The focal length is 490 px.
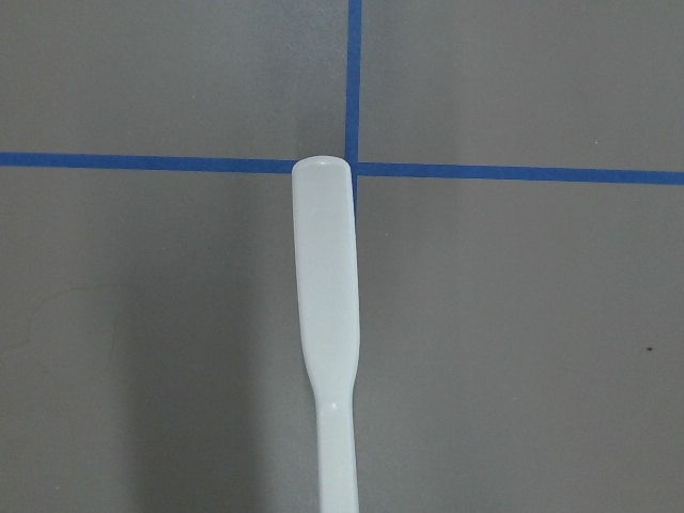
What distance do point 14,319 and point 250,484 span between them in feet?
0.679

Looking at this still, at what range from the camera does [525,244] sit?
14.52 inches

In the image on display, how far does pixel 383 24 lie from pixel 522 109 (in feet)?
0.398

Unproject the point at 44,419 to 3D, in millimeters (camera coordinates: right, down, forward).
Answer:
(-214, 118, 352)

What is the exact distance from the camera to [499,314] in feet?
1.206

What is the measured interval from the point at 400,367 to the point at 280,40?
256 mm

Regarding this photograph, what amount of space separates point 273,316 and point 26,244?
18.4 centimetres

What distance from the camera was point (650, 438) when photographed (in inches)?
14.61

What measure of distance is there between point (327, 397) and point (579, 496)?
218mm

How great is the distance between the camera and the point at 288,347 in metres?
0.361

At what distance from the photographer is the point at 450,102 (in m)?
0.367

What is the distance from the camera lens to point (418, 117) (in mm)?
366

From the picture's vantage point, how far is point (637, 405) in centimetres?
37.1

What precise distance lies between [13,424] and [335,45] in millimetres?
359

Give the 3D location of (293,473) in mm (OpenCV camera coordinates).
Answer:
(-36, 160, 360)

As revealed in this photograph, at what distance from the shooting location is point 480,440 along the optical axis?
14.39 inches

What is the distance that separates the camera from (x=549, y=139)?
0.370m

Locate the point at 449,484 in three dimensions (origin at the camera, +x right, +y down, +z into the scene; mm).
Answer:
(78, 169, 364)
